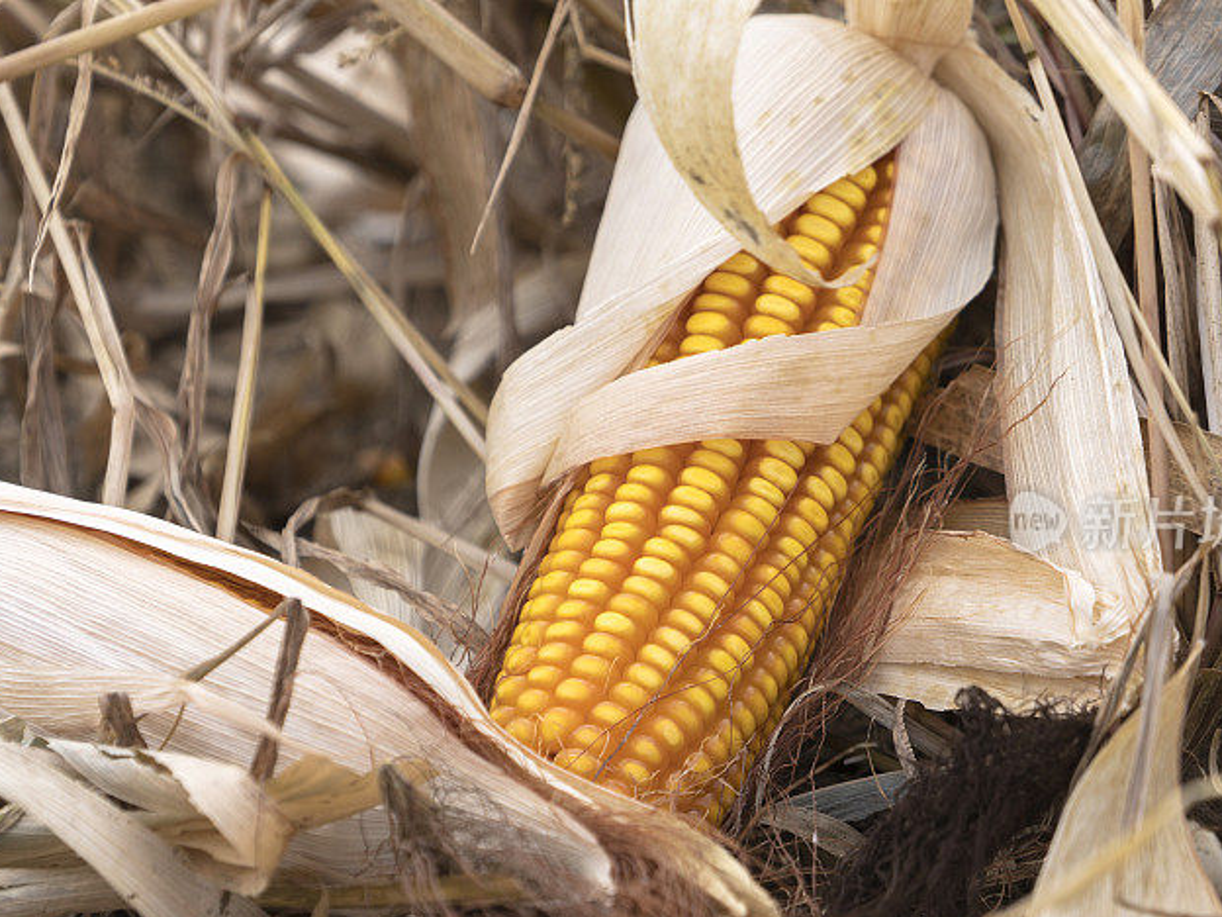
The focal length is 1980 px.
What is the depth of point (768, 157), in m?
0.38
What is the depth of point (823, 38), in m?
0.39
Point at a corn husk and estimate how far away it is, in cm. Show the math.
Location: (690, 243)
Endpoints: (494, 506), (925, 79)
Size in the image = √((925 - 494)² + (506 - 79)²) = 607 px
True size ≈ 11.7 cm
Depth = focal length × true size / size in the image = 1980 × 11.7 / 607 = 38.2 cm
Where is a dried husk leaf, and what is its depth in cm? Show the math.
Location: (1038, 451)
Endpoints: (1027, 704), (1038, 110)
Size in the image = √((1038 - 1027)² + (704 - 110)²) = 594 px
True size ≈ 11.3 cm
Depth = focal length × true size / size in the image = 1980 × 11.3 / 594 = 37.7 cm
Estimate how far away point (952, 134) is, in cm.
39.8
